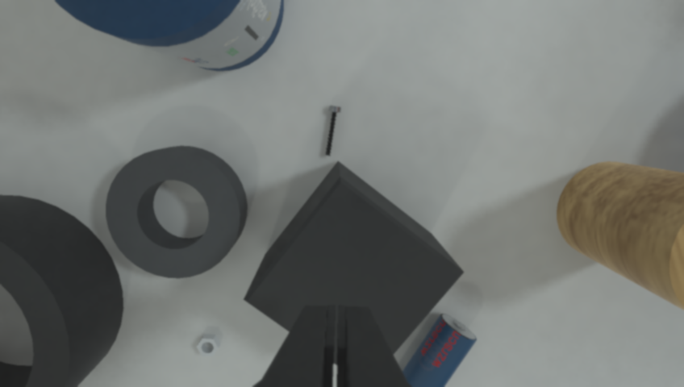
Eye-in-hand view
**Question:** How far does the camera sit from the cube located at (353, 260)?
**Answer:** 16.6 cm

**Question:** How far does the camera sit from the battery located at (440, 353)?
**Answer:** 21.7 cm

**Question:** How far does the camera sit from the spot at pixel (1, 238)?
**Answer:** 17.6 cm

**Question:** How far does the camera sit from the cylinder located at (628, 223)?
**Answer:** 17.2 cm

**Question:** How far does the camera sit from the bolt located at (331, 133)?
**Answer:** 21.3 cm

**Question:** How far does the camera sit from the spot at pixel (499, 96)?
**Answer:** 21.6 cm

